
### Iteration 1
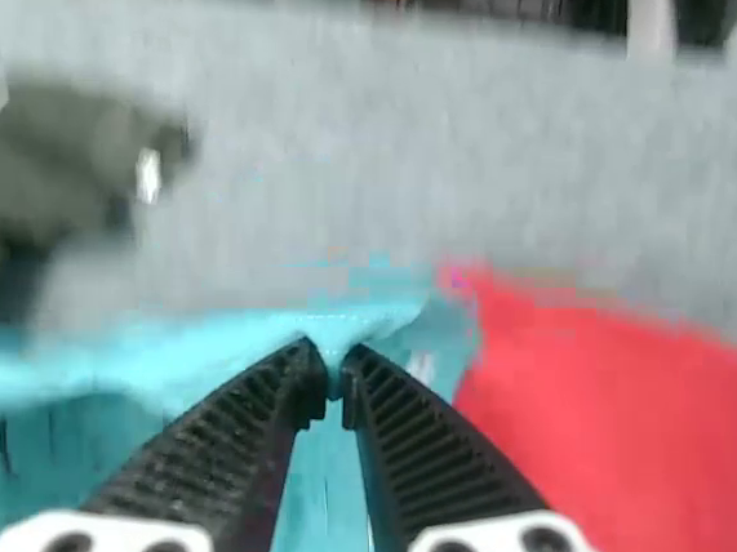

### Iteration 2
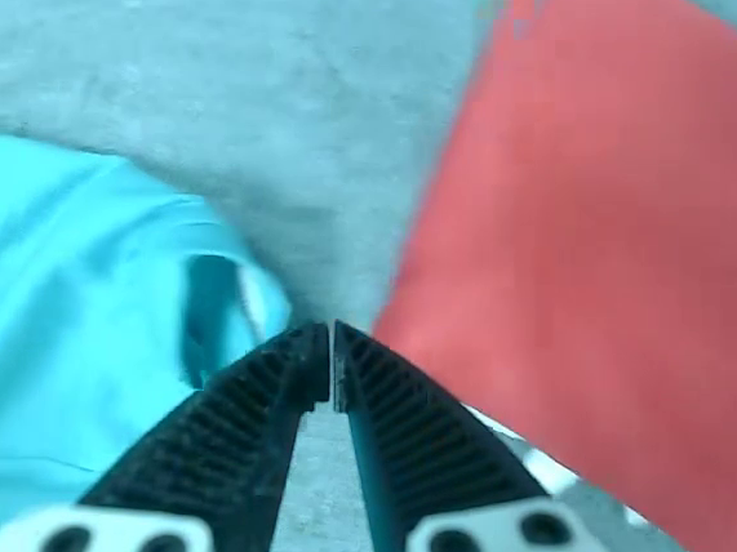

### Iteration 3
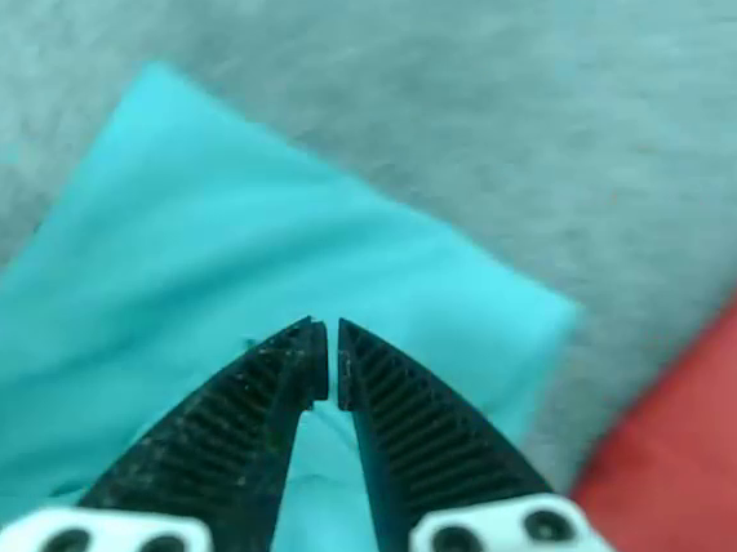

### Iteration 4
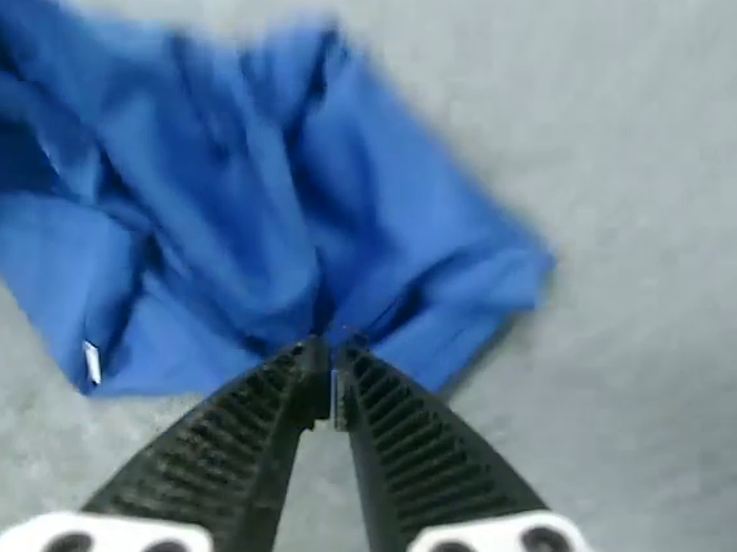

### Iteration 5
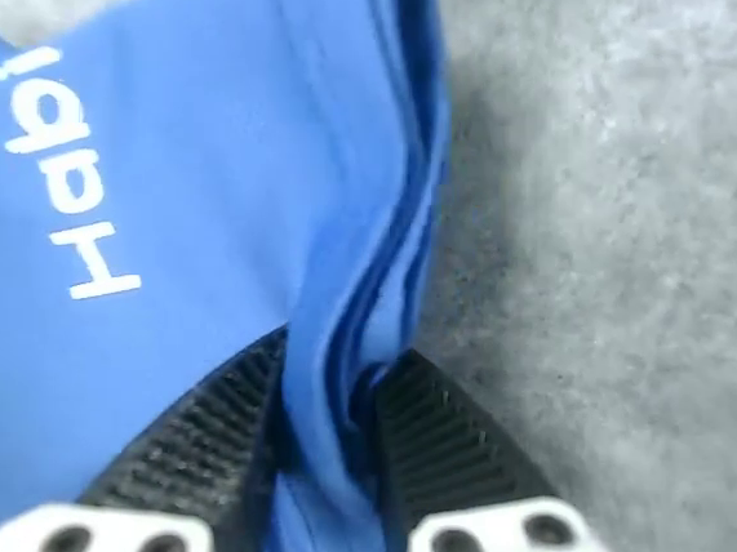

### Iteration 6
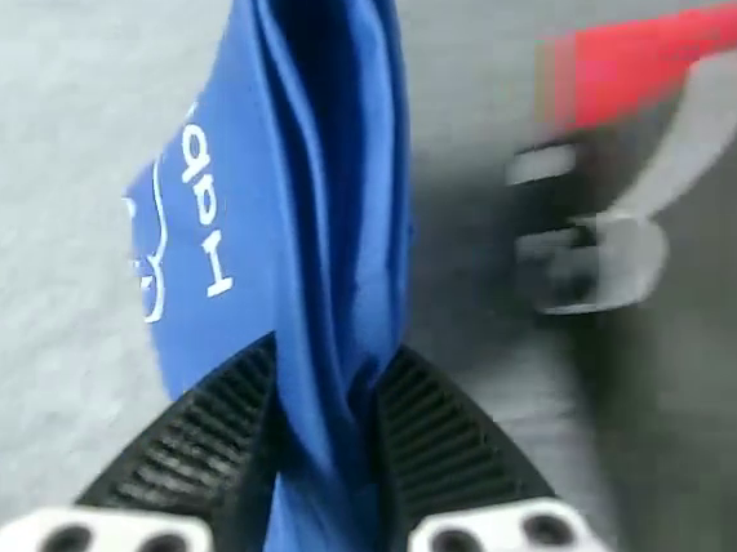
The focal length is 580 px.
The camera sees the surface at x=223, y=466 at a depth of 3.6 inches.
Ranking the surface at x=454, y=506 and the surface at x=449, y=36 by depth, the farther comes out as the surface at x=449, y=36.
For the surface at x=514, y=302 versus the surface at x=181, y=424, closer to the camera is the surface at x=181, y=424.
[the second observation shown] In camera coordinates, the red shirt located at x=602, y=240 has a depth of 7.3 inches.
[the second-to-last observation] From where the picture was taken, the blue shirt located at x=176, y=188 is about 5.6 inches away.
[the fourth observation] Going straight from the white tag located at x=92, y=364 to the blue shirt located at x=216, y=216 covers 3.7 inches.
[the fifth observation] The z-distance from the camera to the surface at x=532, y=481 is 3.5 inches.
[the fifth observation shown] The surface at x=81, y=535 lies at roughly 3.0 inches from the camera.
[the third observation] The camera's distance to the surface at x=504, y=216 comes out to 8.5 inches.
